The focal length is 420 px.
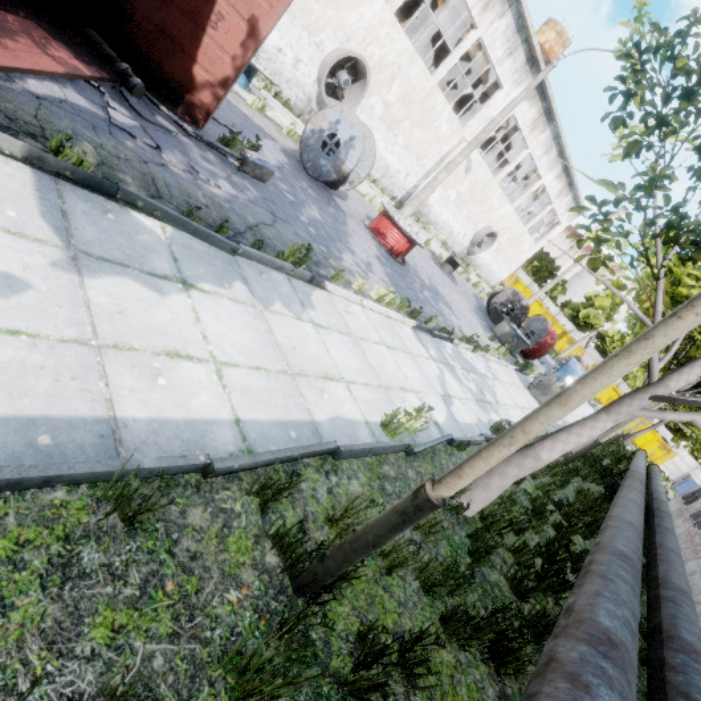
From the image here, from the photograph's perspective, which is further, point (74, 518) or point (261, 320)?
point (261, 320)

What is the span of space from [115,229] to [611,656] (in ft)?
17.3

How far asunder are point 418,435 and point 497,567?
1.92 m

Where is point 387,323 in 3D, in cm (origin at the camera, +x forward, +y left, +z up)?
(851, -76, 53)

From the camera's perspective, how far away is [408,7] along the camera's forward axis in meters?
31.9

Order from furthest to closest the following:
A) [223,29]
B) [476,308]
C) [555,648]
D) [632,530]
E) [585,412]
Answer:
[585,412] > [476,308] > [223,29] > [632,530] > [555,648]

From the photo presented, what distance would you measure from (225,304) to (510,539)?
5.06m

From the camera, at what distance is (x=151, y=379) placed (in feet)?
10.7

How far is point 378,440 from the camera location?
513 cm

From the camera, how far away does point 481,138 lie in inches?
689

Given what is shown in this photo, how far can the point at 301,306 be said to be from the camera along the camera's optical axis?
19.9 ft

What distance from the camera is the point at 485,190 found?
27.7 m

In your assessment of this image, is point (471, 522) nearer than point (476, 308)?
Yes

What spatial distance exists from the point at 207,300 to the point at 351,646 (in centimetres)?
335

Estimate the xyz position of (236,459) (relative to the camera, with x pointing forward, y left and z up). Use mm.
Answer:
(3127, 823, -794)

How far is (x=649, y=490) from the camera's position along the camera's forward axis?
15.3m

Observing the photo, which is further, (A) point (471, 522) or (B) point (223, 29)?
(B) point (223, 29)

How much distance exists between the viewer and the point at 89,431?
8.69 feet

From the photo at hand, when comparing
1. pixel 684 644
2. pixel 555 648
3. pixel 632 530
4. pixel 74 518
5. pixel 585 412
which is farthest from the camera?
pixel 585 412

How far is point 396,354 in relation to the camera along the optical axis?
771cm

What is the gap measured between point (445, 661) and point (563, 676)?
135 centimetres

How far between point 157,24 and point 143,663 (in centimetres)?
803

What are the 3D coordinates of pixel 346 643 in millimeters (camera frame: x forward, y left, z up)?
(2940, 21, -2034)
